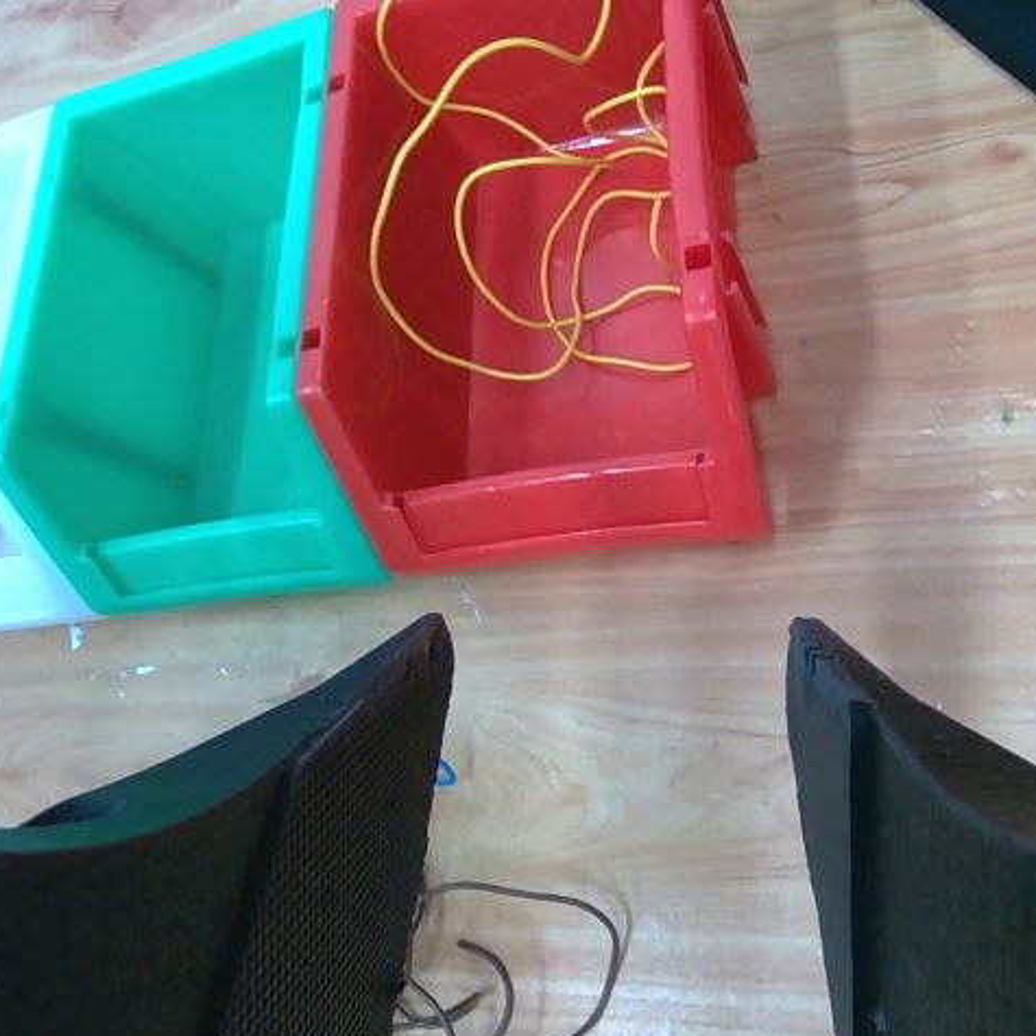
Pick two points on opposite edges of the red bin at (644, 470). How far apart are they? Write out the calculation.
Physical size ≈ 12.5 cm
Edges: (308, 286), (749, 286)
Apparent size = 749 − 308 = 441 px
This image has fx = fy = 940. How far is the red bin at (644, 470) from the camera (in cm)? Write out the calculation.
Distance from the camera = focal length × physical size / apparent size = 940 × 12.5 / 441 = 26.6 cm
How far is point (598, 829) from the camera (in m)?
0.278
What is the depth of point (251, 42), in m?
0.309
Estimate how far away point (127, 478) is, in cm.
33.4
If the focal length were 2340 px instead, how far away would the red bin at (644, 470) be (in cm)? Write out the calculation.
Distance from the camera = focal length × physical size / apparent size = 2340 × 12.5 / 441 = 66.3 cm
